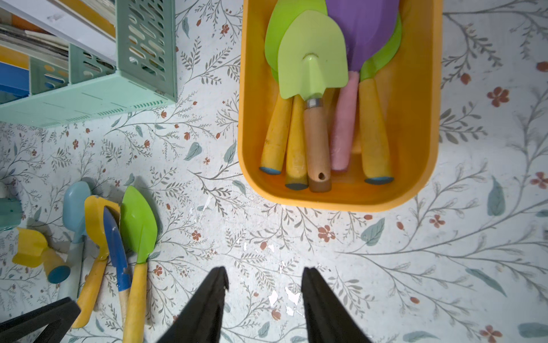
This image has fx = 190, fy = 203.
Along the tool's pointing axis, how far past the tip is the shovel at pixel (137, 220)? Roughly 6.7 in.
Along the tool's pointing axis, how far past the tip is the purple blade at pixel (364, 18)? Roughly 7.0 in.
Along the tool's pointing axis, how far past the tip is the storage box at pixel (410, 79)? Roughly 5.2 in.
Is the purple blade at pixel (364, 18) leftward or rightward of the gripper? Easy: right.
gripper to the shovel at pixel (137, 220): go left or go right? Left!
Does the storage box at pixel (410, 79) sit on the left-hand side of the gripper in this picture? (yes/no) No.
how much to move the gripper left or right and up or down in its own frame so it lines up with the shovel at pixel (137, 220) The alignment correction needed for the shovel at pixel (137, 220) in gripper coordinates is 7.9 in to the left and 4.5 in down.
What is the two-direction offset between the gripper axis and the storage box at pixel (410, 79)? It's 5.2 in to the right and 3.0 in up.
